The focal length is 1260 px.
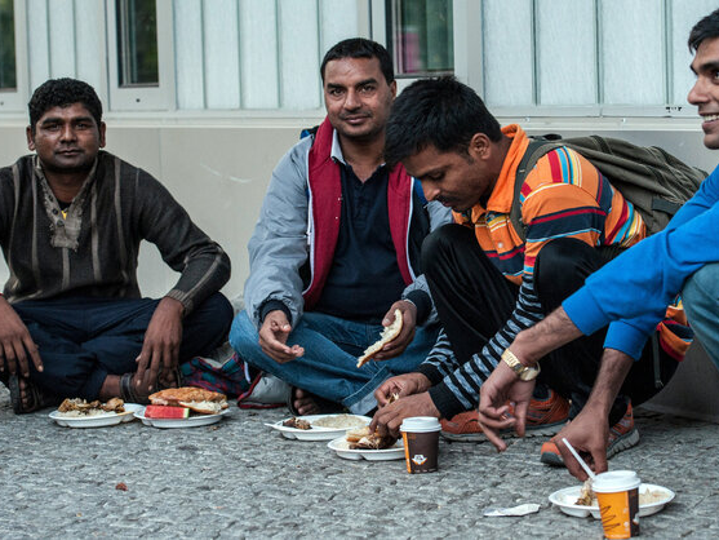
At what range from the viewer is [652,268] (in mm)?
3030

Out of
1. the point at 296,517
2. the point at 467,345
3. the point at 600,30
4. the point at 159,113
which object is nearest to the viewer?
the point at 296,517

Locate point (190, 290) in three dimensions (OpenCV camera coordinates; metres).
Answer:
(-0.69, 0.08, 5.19)

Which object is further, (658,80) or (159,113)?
(159,113)

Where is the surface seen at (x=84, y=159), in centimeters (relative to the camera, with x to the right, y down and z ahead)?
(-113, -46, 529)

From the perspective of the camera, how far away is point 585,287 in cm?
313

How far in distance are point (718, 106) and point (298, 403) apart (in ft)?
7.34

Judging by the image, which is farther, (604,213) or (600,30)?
(600,30)

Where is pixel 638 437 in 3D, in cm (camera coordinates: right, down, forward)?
(91, 54, 407)

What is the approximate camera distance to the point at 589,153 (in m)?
4.16

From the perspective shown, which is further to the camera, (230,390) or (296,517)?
(230,390)

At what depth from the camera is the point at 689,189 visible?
4.26 m

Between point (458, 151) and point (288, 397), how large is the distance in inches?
60.4

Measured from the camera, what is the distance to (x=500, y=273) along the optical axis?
13.4ft

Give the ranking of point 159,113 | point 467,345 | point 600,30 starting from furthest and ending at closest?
point 159,113
point 600,30
point 467,345

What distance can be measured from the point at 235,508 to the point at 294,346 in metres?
1.08

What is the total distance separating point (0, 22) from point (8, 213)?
4.59 meters

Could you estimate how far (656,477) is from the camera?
3678mm

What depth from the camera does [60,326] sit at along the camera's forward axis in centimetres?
530

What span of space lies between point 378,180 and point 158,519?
1.80 m

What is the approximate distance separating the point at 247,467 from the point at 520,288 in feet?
3.49

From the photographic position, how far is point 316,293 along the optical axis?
4939mm

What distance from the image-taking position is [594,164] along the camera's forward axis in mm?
4132
